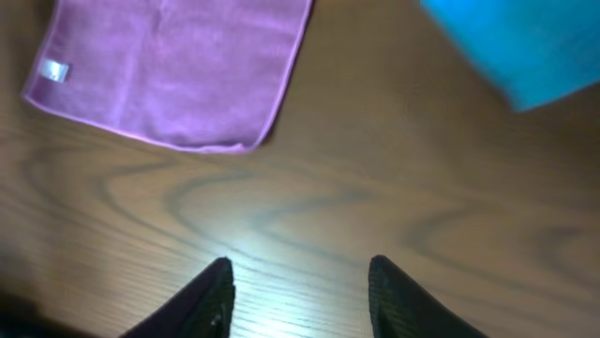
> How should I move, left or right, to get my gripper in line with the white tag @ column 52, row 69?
left
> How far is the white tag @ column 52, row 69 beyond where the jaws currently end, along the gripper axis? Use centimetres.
30
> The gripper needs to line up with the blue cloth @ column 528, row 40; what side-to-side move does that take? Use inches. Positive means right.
7
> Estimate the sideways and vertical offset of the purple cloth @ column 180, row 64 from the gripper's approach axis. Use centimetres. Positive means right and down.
-12, -4
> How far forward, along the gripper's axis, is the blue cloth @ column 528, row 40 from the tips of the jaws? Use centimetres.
19
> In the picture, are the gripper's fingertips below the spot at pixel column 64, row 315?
no
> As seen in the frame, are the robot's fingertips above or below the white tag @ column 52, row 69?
below
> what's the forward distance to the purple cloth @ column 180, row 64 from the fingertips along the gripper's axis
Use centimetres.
26
